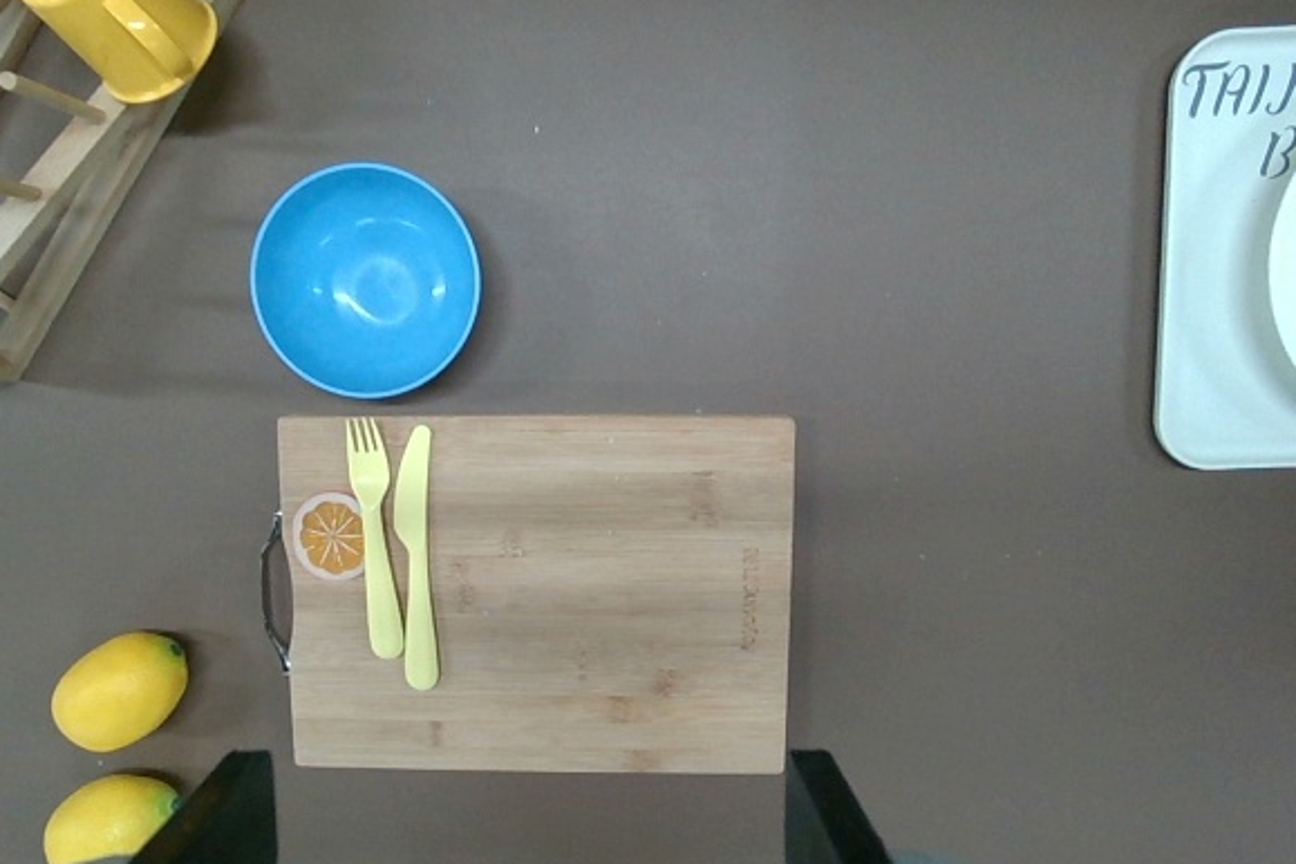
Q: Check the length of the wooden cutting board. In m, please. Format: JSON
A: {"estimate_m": 0.344}
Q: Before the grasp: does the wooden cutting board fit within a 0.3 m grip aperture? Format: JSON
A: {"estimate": true}
